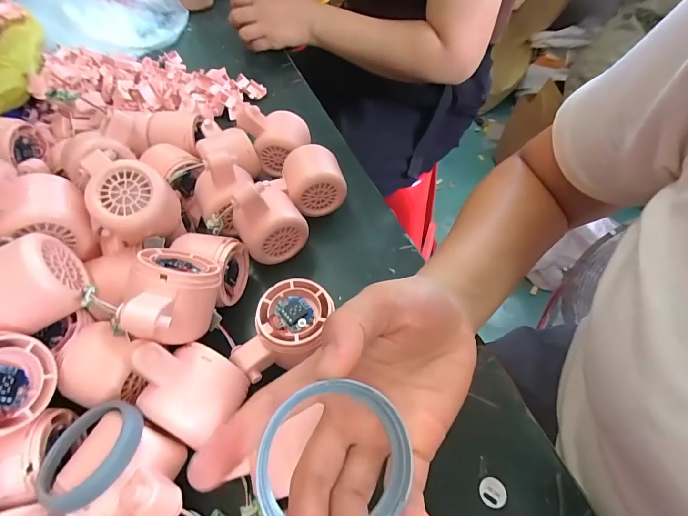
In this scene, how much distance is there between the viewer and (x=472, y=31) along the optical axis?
0.53 metres

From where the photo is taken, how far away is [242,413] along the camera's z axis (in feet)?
0.52

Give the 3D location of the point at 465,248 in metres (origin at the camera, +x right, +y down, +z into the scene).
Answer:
(0.081, -0.006, 0.252)

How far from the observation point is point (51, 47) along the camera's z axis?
563 millimetres

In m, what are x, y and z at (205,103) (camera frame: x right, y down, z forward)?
(-0.186, -0.207, 0.504)

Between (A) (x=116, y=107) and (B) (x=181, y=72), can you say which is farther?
(B) (x=181, y=72)

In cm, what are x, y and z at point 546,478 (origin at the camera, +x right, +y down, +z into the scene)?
(13.2, 14.5, 24.7)

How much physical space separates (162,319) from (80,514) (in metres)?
0.11

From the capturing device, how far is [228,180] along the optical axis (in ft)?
1.14

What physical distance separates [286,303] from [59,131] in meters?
0.39

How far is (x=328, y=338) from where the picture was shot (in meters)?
0.16

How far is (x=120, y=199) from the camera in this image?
28.2 cm

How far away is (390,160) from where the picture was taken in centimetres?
64.9

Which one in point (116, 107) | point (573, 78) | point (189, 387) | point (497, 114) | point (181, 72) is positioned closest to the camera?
point (189, 387)

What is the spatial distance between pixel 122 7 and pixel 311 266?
664 mm

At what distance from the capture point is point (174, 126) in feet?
1.39

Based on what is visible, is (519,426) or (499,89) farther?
(499,89)

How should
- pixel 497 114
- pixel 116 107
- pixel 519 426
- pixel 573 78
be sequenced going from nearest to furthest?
pixel 519 426 < pixel 116 107 < pixel 573 78 < pixel 497 114

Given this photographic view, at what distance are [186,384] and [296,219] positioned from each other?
16.0 centimetres

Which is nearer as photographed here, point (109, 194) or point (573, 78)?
point (109, 194)

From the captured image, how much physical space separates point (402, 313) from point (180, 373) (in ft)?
0.49

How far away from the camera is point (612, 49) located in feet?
3.85

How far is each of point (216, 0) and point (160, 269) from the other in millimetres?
735
